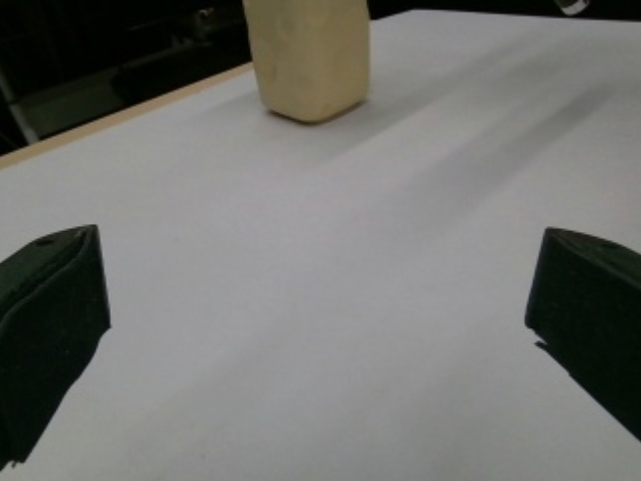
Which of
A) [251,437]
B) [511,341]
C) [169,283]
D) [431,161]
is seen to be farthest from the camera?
[431,161]

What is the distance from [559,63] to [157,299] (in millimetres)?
441

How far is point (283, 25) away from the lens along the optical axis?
33.2cm

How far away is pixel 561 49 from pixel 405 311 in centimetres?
42.1

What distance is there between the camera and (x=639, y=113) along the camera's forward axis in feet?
1.136

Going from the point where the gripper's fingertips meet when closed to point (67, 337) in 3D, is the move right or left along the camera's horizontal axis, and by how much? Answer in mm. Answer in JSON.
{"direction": "left", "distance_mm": 46}

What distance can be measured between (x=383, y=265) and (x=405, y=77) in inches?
11.33

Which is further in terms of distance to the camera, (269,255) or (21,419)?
(269,255)

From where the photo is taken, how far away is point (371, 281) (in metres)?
0.225

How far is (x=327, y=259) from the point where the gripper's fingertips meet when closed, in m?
0.128

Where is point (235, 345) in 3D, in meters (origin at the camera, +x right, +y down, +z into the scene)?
(-0.040, 0.049, 0.198)

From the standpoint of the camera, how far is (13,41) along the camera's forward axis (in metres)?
1.277

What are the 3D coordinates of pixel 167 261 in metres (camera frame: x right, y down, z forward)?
(-0.090, 0.012, 0.250)

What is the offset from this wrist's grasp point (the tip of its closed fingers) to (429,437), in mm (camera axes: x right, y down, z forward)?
(38, 69, 48)

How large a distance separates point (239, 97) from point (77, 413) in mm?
360

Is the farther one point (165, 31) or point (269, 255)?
point (165, 31)

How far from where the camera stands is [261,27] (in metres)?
0.347

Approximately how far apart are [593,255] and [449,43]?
524 mm

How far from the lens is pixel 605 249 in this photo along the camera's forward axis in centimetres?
8.3

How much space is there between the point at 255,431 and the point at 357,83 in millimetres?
304

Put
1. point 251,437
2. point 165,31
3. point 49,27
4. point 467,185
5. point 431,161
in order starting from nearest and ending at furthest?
point 251,437 < point 467,185 < point 431,161 < point 49,27 < point 165,31

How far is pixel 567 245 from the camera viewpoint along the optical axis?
0.084 m

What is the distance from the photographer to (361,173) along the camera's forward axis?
310 millimetres

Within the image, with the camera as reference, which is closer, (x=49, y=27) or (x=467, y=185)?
(x=467, y=185)

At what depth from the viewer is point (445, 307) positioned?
0.208 meters

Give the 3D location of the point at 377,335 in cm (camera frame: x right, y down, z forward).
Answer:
(2.5, 4.3, 19.7)

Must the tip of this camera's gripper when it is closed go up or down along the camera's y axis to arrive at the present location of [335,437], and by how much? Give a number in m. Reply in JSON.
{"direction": "down", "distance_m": 0.071}
